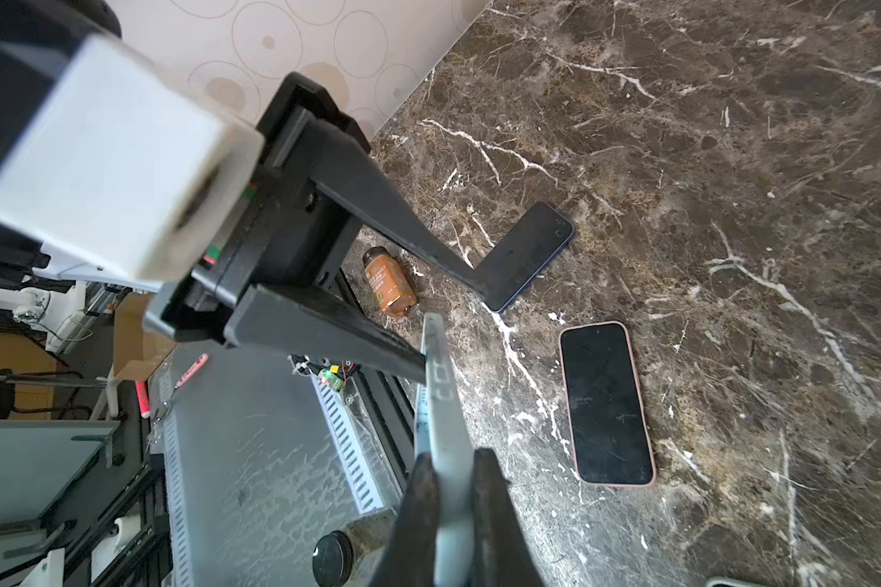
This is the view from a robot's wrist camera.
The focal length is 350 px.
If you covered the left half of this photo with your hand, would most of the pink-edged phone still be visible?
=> Yes
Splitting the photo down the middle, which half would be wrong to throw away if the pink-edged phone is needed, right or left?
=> Right
